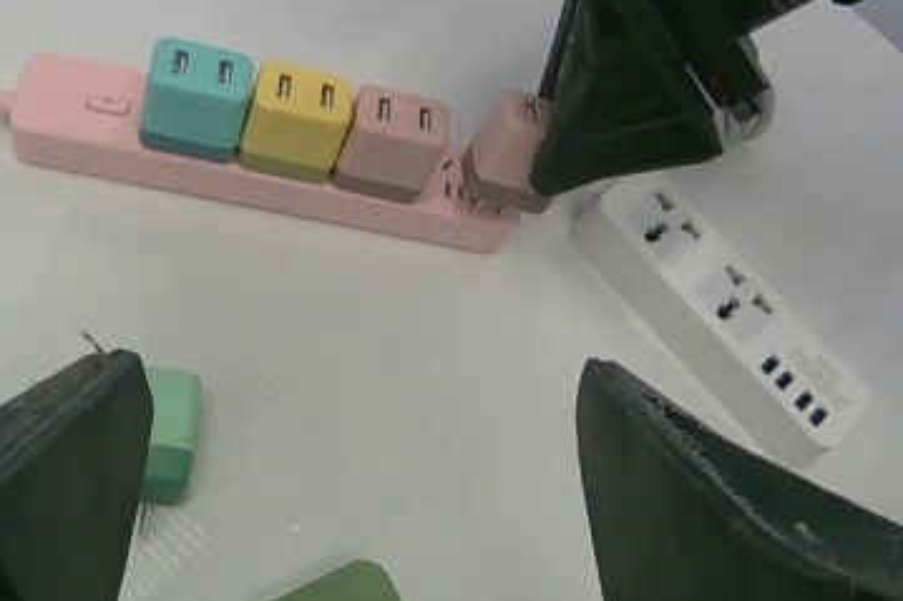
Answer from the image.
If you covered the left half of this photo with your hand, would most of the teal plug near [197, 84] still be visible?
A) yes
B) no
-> B
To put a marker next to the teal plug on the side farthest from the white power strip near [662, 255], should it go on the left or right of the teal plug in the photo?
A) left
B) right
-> A
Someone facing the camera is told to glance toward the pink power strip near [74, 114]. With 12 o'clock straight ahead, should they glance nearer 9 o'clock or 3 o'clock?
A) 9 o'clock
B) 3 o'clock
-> B
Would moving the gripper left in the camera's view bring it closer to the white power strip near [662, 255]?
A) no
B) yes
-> A
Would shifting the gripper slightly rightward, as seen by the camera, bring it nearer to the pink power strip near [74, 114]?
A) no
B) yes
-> A
